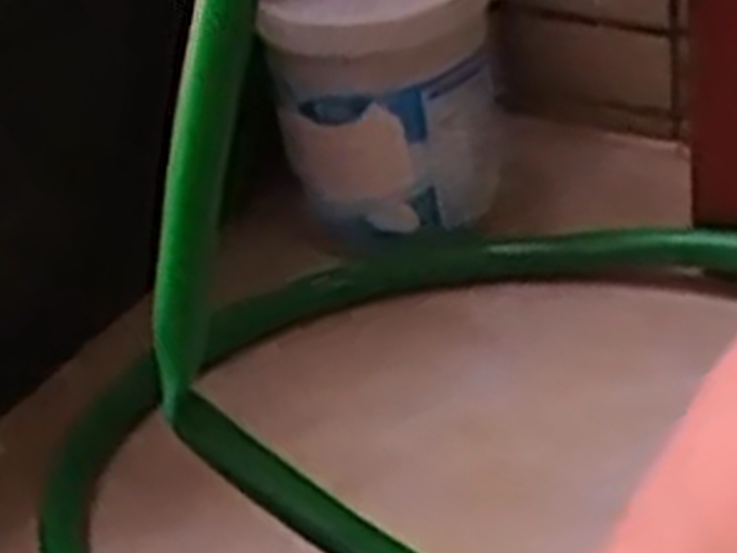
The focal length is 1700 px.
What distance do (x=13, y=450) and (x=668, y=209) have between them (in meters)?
0.366

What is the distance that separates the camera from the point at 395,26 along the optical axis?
80.8 centimetres

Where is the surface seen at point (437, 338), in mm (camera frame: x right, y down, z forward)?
(34, 30, 819)

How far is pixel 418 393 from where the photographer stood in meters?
0.784

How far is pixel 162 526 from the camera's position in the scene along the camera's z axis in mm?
727

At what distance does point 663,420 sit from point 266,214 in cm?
27.1

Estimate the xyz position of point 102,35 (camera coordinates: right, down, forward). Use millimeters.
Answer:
(-123, -112, 802)

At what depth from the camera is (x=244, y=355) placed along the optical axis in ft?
2.695

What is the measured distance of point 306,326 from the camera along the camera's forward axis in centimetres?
84.0

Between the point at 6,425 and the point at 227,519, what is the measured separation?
0.142 metres

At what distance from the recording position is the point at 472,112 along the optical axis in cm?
82.9

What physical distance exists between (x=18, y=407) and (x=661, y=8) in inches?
15.09

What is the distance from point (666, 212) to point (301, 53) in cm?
22.4

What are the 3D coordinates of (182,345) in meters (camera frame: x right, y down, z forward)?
(-0.059, 0.022, 0.553)

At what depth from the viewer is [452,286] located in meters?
0.852

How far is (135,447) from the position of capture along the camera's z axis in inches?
30.15

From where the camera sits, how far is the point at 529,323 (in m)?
0.816
